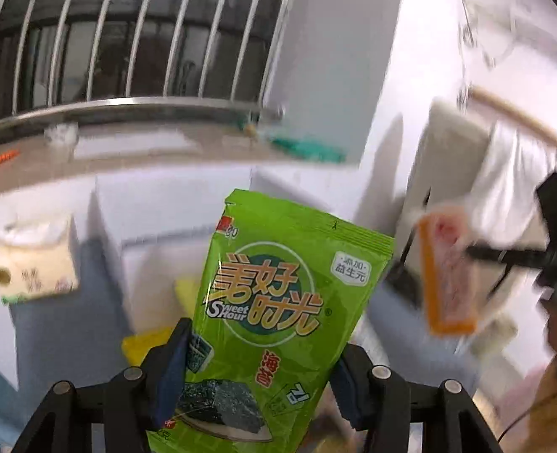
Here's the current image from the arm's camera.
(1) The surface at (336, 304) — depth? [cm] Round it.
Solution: roughly 9 cm
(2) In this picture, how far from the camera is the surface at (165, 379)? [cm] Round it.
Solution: roughly 7 cm
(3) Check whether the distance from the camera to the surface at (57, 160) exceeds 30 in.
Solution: nope
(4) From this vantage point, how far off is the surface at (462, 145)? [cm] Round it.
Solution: roughly 57 cm
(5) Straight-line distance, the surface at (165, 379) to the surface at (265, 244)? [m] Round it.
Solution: roughly 0.06 m
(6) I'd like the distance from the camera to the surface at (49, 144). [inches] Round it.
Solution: roughly 16 in
